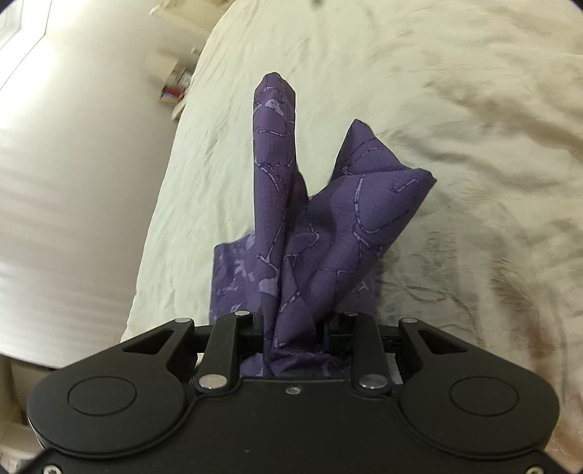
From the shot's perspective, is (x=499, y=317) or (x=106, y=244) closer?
(x=499, y=317)

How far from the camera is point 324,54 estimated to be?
412 mm

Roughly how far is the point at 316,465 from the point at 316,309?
68 millimetres

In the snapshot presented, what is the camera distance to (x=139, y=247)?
1.475 meters

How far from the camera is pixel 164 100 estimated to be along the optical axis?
1560mm

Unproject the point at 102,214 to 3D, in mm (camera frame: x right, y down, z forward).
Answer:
(-1158, -140, 1304)

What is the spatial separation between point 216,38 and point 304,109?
1127 millimetres

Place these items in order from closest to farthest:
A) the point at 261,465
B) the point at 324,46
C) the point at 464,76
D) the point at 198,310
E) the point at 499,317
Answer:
the point at 261,465, the point at 499,317, the point at 464,76, the point at 324,46, the point at 198,310

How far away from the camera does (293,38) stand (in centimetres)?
53.0

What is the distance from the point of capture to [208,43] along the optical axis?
1.155 metres

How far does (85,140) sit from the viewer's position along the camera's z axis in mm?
1193

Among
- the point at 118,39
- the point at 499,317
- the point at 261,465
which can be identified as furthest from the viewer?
the point at 118,39

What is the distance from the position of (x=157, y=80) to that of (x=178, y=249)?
5.338ft

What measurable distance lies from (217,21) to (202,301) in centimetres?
167.7

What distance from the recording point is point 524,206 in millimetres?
163

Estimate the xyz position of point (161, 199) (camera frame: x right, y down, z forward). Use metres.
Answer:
(-0.494, -0.139, 0.886)

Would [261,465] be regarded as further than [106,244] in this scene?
No

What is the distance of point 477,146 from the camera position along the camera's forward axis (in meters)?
0.203

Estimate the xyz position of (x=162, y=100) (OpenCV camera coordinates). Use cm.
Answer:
(-95.1, -96.7, 155.2)

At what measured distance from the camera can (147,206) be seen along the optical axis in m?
1.519

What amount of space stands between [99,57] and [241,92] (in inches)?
62.10

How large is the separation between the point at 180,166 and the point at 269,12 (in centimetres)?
65.6

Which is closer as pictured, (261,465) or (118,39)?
(261,465)
